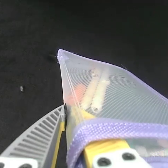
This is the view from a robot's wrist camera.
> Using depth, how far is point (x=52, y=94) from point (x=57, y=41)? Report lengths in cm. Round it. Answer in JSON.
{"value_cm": 9}
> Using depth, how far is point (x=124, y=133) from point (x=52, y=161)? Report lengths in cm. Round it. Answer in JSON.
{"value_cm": 4}
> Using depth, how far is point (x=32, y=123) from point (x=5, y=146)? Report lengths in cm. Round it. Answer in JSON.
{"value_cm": 5}
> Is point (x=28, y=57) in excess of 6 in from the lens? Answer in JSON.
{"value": true}
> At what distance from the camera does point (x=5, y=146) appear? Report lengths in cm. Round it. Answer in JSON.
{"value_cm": 25}
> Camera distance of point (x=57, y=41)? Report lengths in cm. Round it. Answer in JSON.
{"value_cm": 28}
